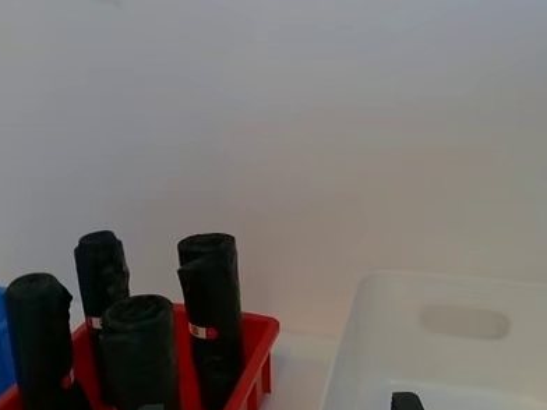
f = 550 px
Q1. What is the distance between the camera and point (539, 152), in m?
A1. 0.492

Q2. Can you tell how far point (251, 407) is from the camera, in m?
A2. 0.457

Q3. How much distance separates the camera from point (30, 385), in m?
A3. 0.368

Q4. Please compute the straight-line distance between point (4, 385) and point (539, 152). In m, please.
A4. 0.534

